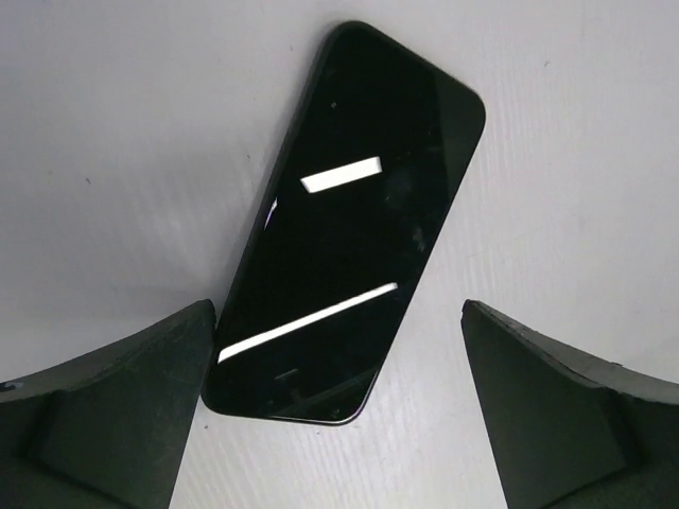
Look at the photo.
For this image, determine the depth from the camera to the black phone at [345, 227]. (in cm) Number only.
15.1
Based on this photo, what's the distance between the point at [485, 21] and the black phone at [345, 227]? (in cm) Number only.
9.2
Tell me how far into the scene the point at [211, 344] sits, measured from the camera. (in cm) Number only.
14.6
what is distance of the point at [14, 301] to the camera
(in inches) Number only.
5.1
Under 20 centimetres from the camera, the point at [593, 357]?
yes
